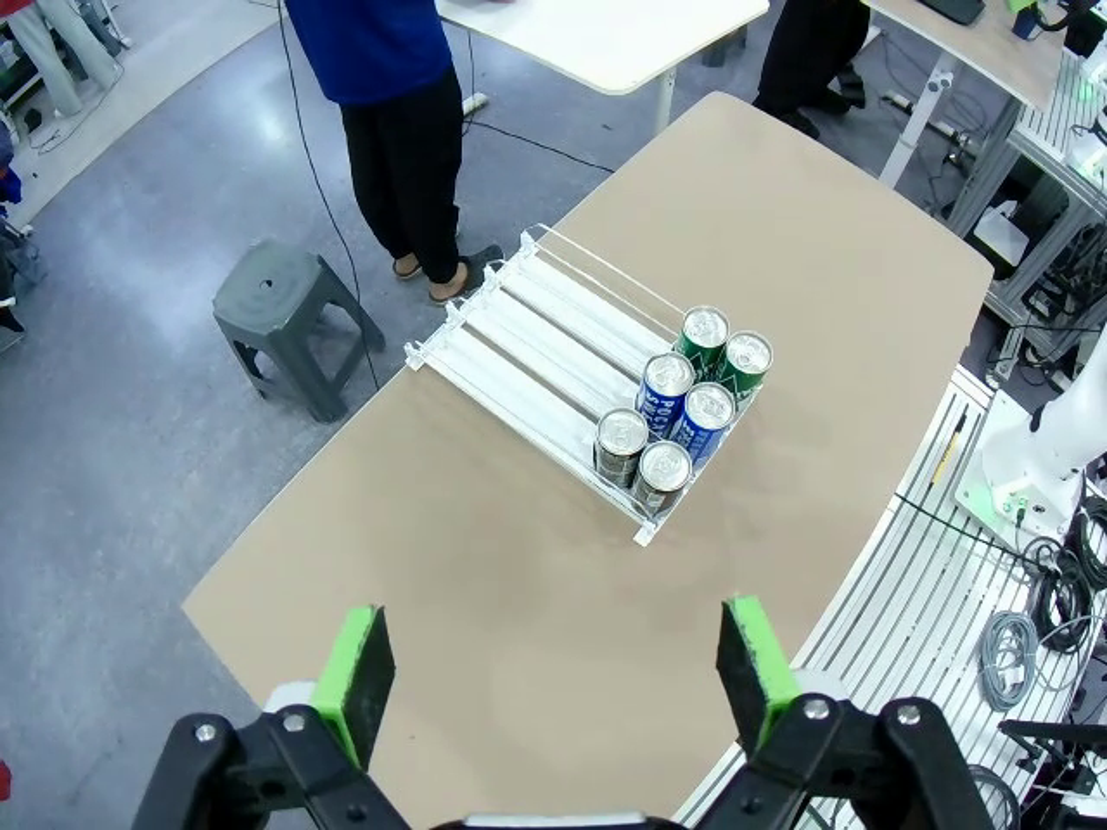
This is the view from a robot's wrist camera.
Quick check: width of the dark can @ 620,431?
1. 0.2 in
2. 1.8 in
3. 0.5 in
4. 0.9 in
Answer:
2
What's the distance to the green can @ 704,329 from the camera position?
1. 11.8 in
2. 25.2 in
Answer:
2
Estimate depth: the blue beverage can @ 670,376.
1. 24.3 in
2. 39.2 in
Answer:
1
